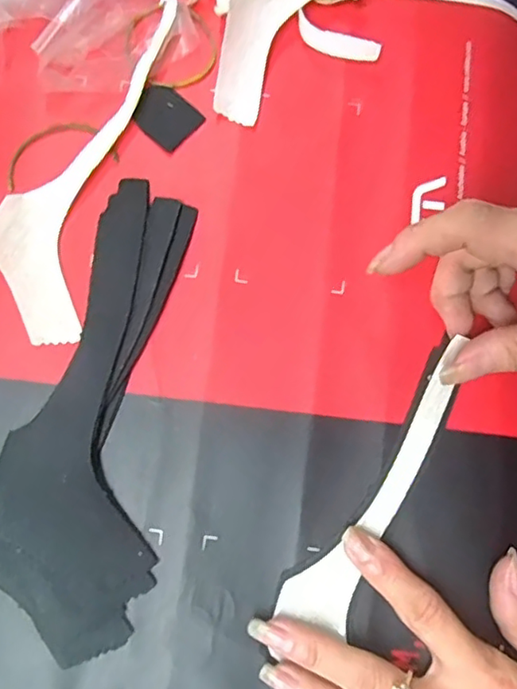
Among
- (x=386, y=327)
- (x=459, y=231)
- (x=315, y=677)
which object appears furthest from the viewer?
(x=386, y=327)

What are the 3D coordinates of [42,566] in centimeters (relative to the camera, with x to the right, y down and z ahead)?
(-9.3, 9.6, 25.3)

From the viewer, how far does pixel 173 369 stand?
10.93 inches

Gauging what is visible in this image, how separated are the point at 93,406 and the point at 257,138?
15.5 cm

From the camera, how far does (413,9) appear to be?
310 millimetres

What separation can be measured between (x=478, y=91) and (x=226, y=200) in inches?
5.66

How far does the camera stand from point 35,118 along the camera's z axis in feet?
0.97

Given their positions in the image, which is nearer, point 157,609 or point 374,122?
point 157,609

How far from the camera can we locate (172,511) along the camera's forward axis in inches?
10.49

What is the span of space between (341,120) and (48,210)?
0.15 meters

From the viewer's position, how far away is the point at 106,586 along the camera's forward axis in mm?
254

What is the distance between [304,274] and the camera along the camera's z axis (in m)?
0.29

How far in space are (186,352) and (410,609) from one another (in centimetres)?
14.8

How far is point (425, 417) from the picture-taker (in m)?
0.27

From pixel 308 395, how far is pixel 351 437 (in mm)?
28

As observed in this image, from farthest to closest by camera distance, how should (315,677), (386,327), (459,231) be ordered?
(386,327), (315,677), (459,231)

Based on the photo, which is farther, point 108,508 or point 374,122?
point 374,122

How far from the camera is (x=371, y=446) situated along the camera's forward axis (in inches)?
10.72

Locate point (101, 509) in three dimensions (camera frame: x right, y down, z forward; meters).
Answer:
(-0.069, 0.072, 0.258)

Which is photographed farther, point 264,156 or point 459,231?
point 264,156

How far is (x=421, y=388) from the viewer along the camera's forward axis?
0.906 feet

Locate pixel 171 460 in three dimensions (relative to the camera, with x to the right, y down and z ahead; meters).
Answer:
(-0.040, 0.053, 0.272)

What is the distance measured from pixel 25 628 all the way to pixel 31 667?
0.02 meters
